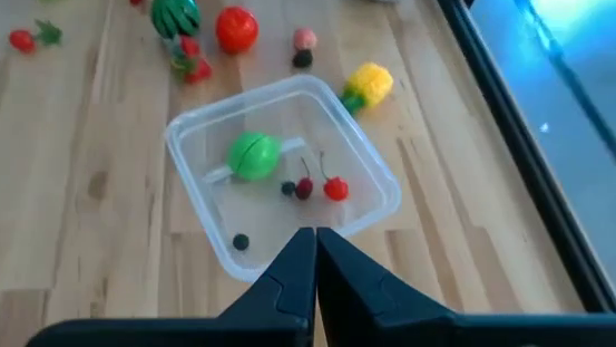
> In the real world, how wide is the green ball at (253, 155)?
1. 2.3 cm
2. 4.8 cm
2.
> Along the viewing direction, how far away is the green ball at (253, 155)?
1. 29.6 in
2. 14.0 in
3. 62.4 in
2.
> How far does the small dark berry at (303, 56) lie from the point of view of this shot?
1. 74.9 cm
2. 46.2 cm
2.
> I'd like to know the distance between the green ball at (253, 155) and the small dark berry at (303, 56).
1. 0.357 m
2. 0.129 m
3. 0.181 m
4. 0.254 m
3.
